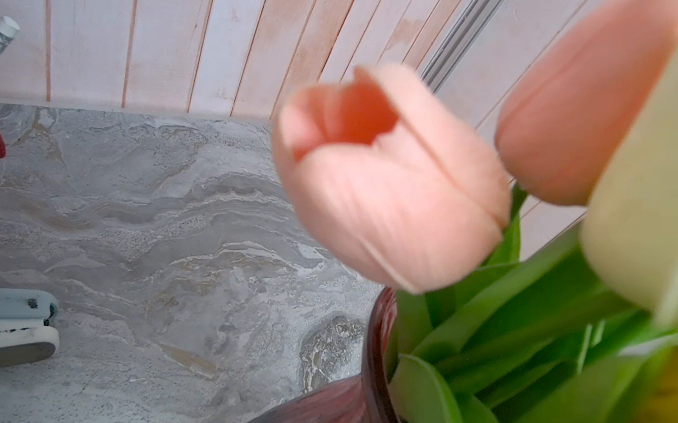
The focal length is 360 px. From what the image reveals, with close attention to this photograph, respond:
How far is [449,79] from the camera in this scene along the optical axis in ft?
2.496

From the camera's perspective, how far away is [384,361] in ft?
0.393

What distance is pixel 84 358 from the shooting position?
26.6 centimetres

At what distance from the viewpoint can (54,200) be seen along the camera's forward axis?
0.336 m

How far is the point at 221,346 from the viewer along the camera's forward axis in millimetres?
316

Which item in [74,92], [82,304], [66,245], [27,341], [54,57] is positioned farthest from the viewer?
[74,92]

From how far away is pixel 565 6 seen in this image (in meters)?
0.611

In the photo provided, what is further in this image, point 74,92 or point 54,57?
point 74,92

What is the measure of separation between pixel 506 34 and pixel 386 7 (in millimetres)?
253

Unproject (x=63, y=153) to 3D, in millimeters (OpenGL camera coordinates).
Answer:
(-251, 47, -371)

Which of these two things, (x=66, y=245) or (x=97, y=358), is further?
(x=66, y=245)

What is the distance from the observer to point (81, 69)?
0.412m

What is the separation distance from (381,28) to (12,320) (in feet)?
1.852

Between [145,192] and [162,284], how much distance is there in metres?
0.102

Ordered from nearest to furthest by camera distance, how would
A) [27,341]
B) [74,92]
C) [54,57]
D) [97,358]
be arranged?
[27,341] < [97,358] < [54,57] < [74,92]

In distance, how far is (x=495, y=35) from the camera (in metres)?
0.689

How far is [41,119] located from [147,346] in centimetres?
23.8

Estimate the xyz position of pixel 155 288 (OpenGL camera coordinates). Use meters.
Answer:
(-0.155, -0.064, -0.324)

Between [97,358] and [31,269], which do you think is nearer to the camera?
[97,358]

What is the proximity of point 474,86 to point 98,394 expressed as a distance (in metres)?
0.734

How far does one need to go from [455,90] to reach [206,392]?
0.687 m

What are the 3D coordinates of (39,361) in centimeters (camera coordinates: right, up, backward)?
(-19.8, -9.5, -25.4)

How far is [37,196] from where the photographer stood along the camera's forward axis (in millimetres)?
331
